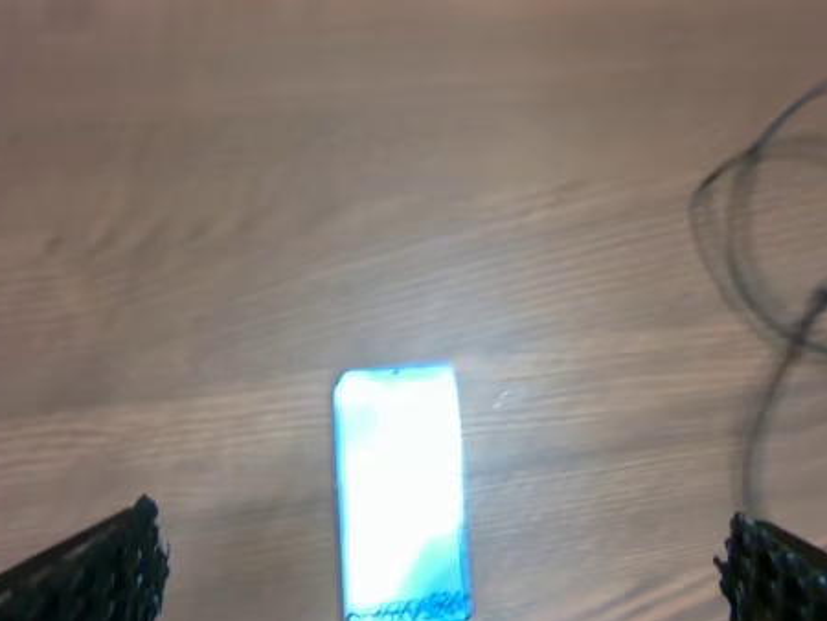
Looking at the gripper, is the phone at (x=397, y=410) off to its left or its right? left
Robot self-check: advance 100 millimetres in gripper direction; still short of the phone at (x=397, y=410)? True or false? true
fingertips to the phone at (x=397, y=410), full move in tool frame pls 34 millimetres left, 145 millimetres down, 256 millimetres forward
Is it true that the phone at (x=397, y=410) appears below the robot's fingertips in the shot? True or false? false
